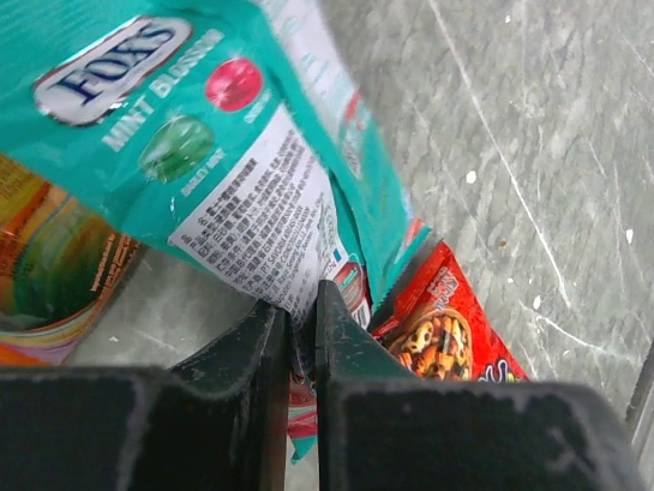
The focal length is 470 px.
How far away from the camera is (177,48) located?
0.353ft

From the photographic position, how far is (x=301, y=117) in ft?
0.439

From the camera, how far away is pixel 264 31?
5.00 inches

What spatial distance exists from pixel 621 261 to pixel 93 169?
1.155 ft

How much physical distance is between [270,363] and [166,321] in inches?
4.50

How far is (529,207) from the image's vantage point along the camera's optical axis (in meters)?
0.286

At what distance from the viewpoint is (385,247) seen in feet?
0.598

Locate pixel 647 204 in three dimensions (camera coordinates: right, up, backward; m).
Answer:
(0.239, 0.030, -0.346)

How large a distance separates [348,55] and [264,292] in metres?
0.151

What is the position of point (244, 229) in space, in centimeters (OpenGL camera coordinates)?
(-1.9, 0.4, -11.0)

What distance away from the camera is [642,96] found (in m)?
0.337

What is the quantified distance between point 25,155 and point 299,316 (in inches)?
2.80

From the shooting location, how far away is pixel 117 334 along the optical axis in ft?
0.598

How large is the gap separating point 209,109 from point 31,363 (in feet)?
0.307

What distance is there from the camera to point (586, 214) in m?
0.312

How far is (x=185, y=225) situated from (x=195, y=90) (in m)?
0.030

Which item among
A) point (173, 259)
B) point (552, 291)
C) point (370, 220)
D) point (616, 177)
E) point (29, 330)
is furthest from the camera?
point (616, 177)

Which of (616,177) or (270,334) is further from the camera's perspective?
(616,177)

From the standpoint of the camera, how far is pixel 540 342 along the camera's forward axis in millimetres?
297

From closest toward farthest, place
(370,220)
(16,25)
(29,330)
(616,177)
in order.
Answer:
1. (16,25)
2. (29,330)
3. (370,220)
4. (616,177)

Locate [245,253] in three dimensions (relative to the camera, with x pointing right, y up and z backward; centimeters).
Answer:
(-1.9, -0.2, -11.1)

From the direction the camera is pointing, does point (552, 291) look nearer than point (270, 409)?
No
